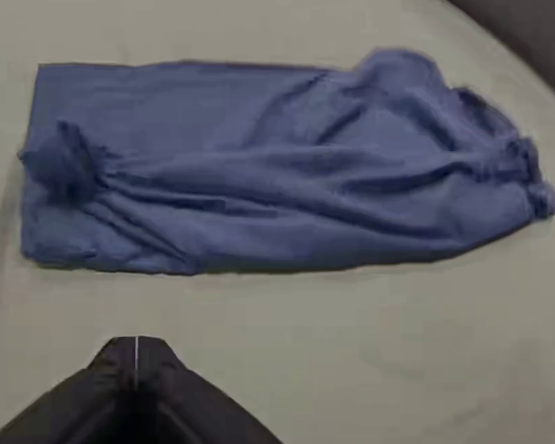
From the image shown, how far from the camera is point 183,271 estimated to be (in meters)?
0.290

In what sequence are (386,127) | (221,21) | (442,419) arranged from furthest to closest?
(221,21) → (386,127) → (442,419)

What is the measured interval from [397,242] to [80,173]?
285 mm

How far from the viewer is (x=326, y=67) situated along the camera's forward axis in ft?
1.882

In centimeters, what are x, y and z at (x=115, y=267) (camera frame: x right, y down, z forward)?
(-12.0, 3.6, 27.3)

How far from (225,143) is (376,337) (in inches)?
8.80

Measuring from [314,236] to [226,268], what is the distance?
7.8 cm

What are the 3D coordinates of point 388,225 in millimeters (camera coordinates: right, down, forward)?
(103, 4, 357)

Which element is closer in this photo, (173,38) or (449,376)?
(449,376)

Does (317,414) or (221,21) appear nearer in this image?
(317,414)

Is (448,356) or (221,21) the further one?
(221,21)

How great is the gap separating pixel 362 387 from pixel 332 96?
0.331 metres

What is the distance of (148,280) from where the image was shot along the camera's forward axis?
27.8cm

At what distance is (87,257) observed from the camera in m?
0.266

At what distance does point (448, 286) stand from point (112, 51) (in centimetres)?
49.9

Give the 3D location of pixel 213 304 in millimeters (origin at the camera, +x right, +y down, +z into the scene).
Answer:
(-45, 62, 284)

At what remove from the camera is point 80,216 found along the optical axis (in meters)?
0.280

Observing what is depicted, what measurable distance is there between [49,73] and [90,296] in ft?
1.022

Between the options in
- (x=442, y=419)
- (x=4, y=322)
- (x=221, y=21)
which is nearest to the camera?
(x=4, y=322)

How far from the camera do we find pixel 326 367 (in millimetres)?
279

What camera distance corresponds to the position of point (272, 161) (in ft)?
1.163

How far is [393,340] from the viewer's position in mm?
309

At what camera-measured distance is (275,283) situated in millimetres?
311
